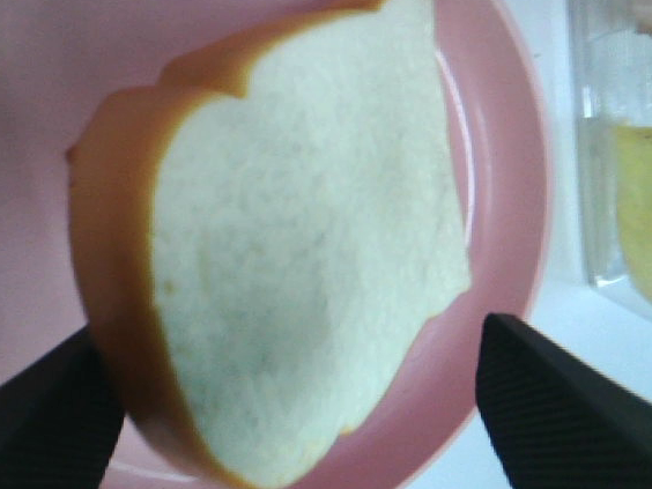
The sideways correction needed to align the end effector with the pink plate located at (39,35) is 7 cm left.
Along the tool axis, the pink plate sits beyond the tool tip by 5 cm.
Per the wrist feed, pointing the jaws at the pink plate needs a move up.
